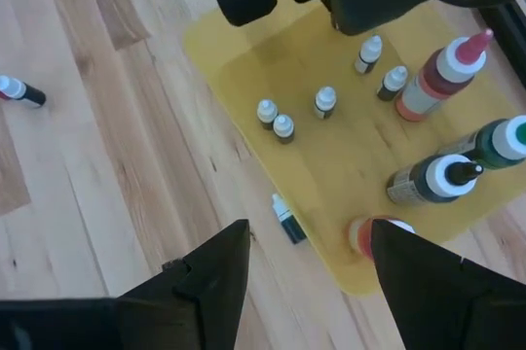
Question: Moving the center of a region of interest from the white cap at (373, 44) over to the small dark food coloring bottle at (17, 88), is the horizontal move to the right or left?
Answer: Left

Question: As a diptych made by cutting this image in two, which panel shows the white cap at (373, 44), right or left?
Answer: Right

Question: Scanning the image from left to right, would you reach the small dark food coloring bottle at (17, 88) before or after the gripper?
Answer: Before

